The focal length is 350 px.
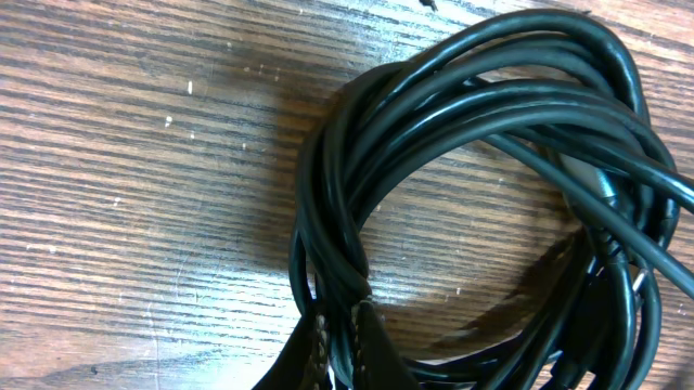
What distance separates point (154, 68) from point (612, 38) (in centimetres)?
11.3

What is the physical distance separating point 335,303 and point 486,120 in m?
0.058

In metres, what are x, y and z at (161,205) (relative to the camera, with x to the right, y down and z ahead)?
(-0.053, 0.003, 0.098)

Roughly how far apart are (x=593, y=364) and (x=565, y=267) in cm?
2.7

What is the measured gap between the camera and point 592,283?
0.327 feet

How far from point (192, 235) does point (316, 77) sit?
57mm

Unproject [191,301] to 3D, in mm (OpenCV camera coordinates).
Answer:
(-48, 33, 107)

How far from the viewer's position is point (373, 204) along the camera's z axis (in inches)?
3.58

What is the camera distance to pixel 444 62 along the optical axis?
8.4cm

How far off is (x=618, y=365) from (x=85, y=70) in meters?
0.159

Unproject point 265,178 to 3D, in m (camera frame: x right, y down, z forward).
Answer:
(-0.023, -0.005, 0.098)

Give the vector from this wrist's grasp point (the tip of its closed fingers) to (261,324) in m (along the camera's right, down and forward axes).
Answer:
(-0.026, 0.007, 0.016)

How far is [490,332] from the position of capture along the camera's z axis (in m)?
0.118

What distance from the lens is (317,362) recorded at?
0.063m

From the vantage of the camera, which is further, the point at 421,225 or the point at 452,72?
the point at 421,225

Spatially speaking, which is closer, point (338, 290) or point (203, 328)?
point (338, 290)

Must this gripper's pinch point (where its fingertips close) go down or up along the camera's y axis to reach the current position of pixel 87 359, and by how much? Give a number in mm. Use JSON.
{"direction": "down", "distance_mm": 18}

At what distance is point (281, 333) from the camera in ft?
0.369

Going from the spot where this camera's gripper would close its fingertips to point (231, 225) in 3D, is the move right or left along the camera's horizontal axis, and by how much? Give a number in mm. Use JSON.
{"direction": "left", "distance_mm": 33}

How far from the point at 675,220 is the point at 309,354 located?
102 mm

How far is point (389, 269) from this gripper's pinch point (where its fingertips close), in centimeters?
2.2

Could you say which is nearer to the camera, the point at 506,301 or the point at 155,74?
the point at 155,74

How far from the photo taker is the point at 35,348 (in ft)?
0.355

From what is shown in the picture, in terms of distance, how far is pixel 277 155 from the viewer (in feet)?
0.317

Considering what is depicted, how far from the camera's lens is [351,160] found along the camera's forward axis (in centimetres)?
8.7
